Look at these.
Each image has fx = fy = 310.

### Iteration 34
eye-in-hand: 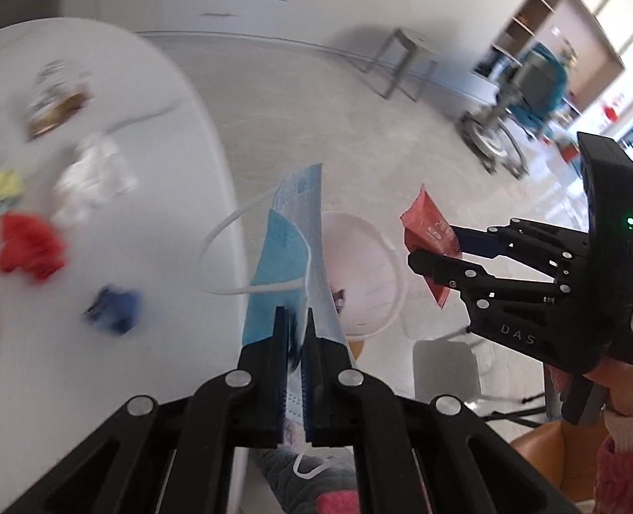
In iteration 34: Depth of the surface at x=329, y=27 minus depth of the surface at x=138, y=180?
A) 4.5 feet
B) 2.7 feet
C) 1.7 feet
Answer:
A) 4.5 feet
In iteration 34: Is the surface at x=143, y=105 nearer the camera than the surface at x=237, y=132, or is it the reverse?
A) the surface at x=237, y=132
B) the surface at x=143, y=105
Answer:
B) the surface at x=143, y=105

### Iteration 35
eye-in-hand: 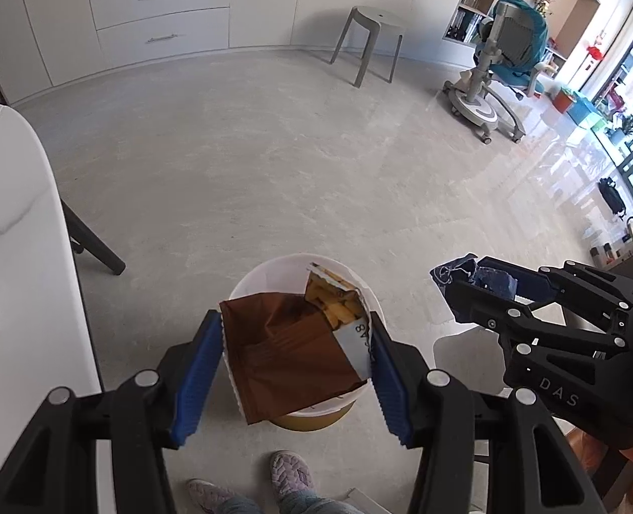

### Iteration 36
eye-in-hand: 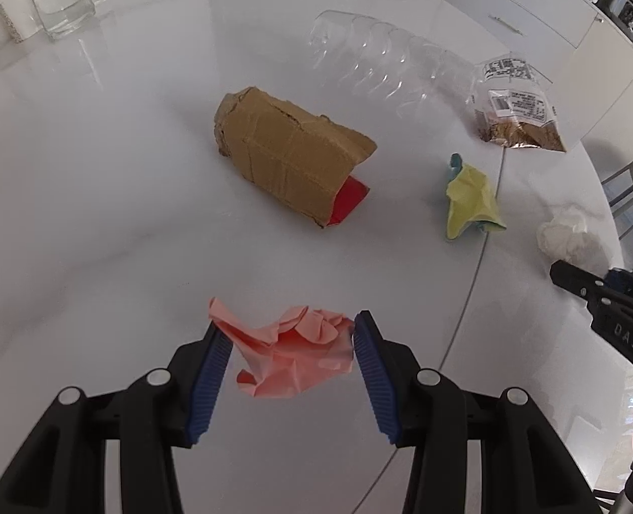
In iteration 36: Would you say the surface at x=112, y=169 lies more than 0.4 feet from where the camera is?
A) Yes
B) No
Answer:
A) Yes
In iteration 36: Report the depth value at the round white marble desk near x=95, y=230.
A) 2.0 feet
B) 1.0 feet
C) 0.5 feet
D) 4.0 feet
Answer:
C) 0.5 feet

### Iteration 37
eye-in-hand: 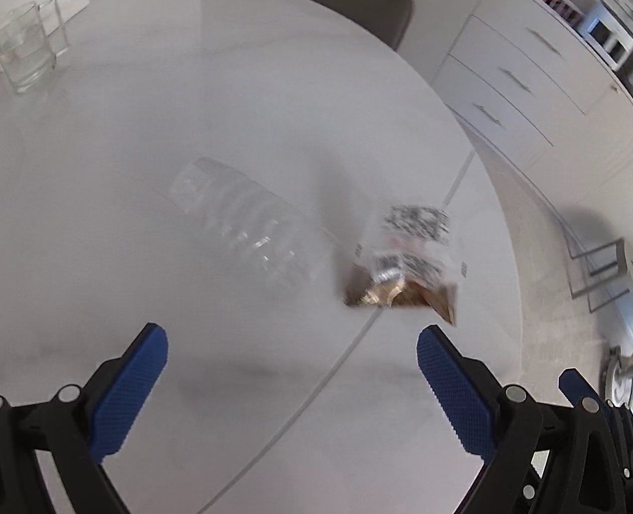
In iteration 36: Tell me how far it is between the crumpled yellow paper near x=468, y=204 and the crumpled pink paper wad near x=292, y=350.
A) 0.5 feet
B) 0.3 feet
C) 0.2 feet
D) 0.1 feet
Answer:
A) 0.5 feet
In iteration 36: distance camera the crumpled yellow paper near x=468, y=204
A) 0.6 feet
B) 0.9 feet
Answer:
A) 0.6 feet
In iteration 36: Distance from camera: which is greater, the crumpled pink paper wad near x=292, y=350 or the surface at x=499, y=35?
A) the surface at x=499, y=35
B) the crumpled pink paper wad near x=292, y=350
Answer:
A) the surface at x=499, y=35
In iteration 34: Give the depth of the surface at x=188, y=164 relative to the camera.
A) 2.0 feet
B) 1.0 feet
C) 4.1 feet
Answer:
B) 1.0 feet
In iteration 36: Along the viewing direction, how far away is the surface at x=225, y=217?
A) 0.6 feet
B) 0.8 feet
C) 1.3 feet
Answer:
A) 0.6 feet
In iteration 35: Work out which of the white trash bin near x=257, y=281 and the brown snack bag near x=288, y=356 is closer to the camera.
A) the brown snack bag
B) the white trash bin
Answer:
A) the brown snack bag
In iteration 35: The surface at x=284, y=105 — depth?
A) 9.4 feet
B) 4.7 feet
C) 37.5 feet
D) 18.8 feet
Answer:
B) 4.7 feet
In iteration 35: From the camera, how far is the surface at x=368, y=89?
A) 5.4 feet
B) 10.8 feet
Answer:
A) 5.4 feet
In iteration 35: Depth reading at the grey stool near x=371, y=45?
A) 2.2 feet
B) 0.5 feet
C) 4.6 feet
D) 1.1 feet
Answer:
C) 4.6 feet
